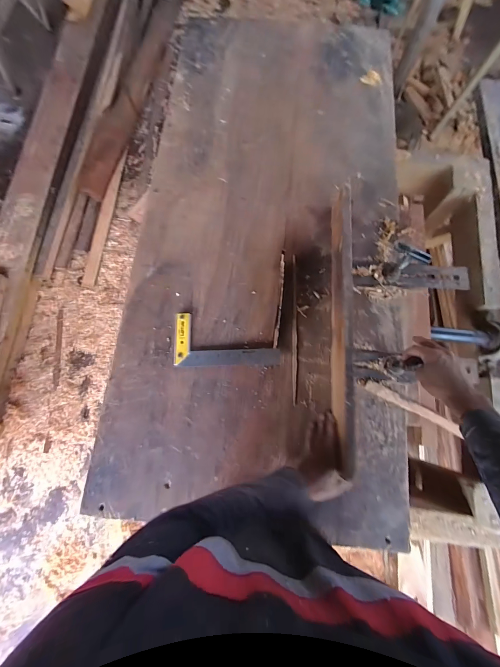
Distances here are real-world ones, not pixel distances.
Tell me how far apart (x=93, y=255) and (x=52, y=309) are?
379 millimetres

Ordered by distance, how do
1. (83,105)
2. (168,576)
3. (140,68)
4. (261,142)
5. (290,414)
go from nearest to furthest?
(168,576) → (290,414) → (261,142) → (83,105) → (140,68)

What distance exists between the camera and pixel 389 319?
2.308ft

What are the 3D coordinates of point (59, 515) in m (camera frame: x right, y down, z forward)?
(-0.929, 0.886, 1.345)

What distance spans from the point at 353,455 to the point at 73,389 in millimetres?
1486

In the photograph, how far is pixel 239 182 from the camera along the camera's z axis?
2.608 feet

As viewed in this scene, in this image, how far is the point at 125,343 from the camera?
684 millimetres

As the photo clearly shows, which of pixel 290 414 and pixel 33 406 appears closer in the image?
pixel 290 414

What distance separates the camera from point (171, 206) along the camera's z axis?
2.551 ft

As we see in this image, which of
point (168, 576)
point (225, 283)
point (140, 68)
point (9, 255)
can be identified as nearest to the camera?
point (168, 576)

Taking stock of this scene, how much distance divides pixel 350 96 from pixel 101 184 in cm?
144.3

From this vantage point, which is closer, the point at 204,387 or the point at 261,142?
the point at 204,387

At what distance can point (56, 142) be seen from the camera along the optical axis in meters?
1.58

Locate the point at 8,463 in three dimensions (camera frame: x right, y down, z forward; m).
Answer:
(-1.228, 0.659, 1.404)

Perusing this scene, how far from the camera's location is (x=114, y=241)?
1.64 metres

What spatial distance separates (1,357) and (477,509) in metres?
1.92

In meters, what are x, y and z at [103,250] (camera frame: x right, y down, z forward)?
(-0.856, -0.486, 1.613)

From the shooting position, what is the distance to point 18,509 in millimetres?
1354

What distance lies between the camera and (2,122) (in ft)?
6.09

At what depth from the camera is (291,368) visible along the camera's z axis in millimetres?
668

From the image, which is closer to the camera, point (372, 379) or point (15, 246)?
point (372, 379)

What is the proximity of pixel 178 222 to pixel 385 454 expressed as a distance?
0.78 meters

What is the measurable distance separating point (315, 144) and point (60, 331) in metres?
1.55
